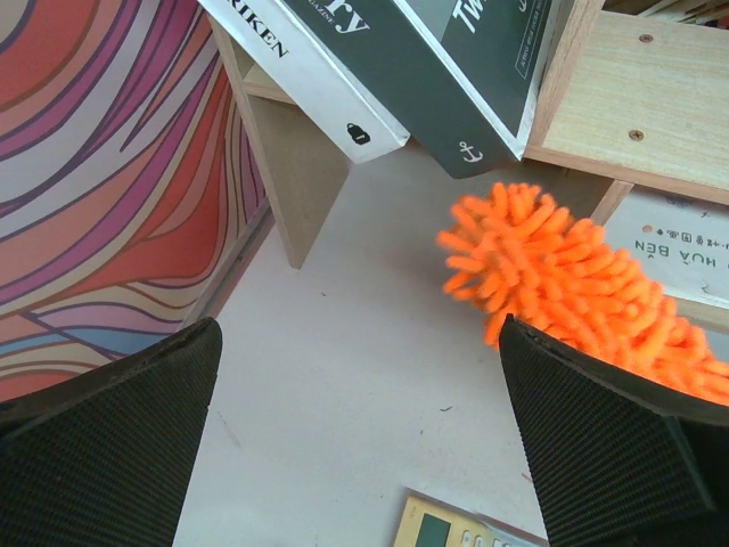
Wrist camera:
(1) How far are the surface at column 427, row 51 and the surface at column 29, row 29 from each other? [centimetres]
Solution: 26.2 cm.
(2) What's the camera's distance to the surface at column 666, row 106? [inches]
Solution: 10.5 in.
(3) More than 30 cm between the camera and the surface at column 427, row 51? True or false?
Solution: False.
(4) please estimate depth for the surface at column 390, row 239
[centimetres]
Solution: 52.7 cm.
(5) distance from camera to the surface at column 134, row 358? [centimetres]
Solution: 10.4 cm.
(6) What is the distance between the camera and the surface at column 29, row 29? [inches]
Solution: 10.9 in.
